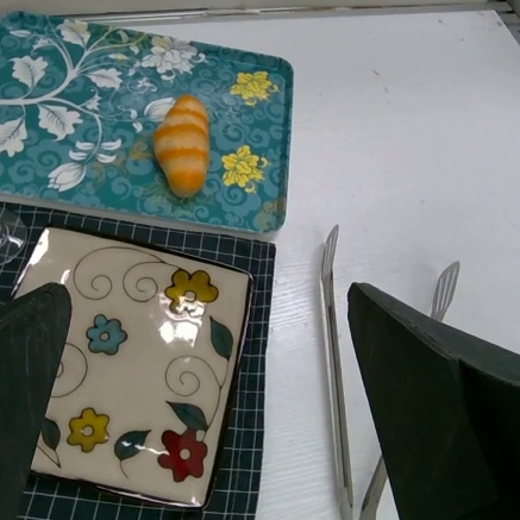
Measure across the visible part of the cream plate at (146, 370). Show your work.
Actual size ≈ 20.5 cm
Edge pixels: (94, 483), (144, 246)
Apparent size = √((144 - 94)² + (483 - 246)²) = 242 px
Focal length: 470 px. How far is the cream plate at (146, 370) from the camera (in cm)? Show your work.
Depth = focal length × actual size / apparent size = 470 × 20.5 / 242 = 39.8 cm
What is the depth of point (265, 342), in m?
0.43
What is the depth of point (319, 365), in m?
0.44
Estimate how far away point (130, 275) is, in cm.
44.2
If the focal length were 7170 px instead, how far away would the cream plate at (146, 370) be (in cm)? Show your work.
Depth = focal length × actual size / apparent size = 7170 × 20.5 / 242 = 607.4 cm
